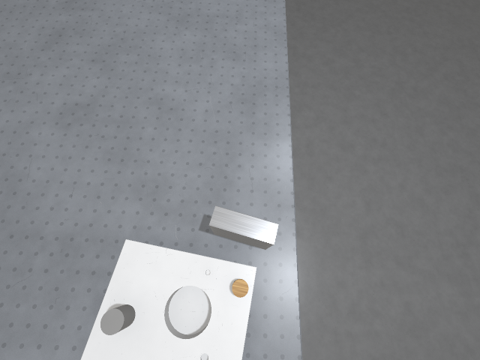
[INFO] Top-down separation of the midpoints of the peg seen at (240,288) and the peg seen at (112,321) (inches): 5.2
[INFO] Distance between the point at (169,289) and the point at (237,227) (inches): 4.3
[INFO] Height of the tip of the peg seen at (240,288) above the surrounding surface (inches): 0.4
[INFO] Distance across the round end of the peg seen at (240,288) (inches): 0.7
